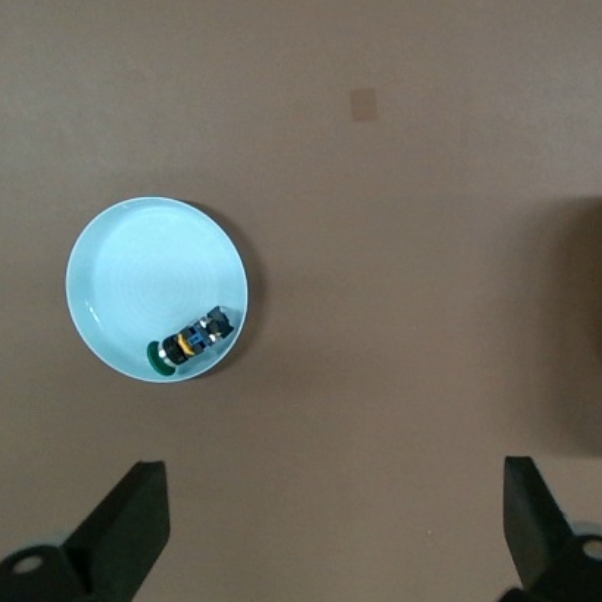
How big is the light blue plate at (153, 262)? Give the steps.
Real size ≈ 18.2 cm
Edge pixels: (157, 197), (157, 381)
Apparent size = 381 - 197 = 184 px
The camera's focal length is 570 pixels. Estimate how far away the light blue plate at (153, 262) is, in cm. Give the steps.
Distance from the camera = focal length · real size / apparent size = 570 · 18.2 / 184 = 56.4 cm
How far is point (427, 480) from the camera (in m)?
0.58
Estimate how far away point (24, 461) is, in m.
0.61
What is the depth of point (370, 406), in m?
0.57
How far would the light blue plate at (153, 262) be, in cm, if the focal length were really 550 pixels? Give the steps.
Distance from the camera = focal length · real size / apparent size = 550 · 18.2 / 184 = 54.4 cm
